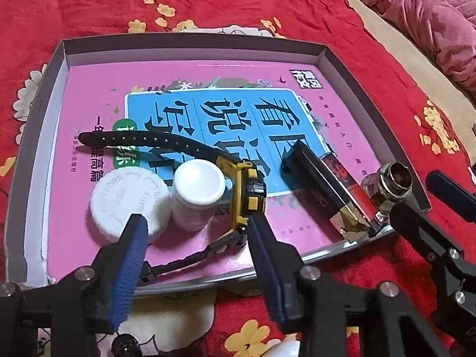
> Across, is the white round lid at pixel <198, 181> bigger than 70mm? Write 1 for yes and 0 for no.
0
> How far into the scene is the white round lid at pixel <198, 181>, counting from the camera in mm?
139mm
